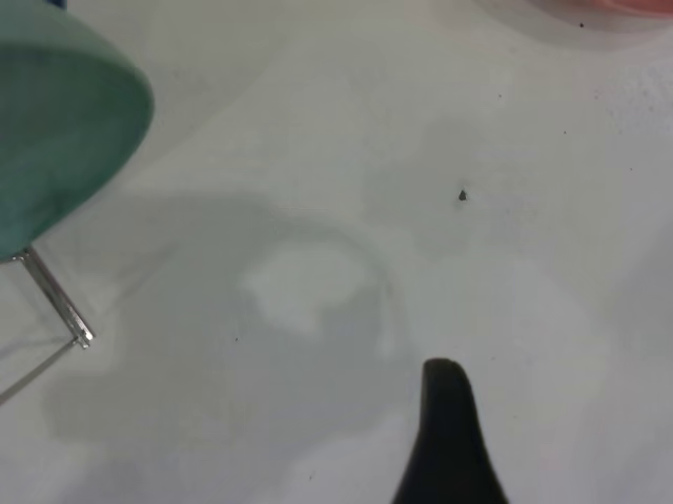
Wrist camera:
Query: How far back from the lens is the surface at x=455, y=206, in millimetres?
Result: 299 millimetres.
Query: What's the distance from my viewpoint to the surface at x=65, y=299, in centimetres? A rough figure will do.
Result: 25 centimetres.
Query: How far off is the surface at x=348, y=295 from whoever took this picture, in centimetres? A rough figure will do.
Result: 28 centimetres.
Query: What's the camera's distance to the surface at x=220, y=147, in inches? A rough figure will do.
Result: 11 inches.
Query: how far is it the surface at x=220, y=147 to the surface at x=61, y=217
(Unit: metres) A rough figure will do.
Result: 0.08 metres.
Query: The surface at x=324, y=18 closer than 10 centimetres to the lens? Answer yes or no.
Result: No.
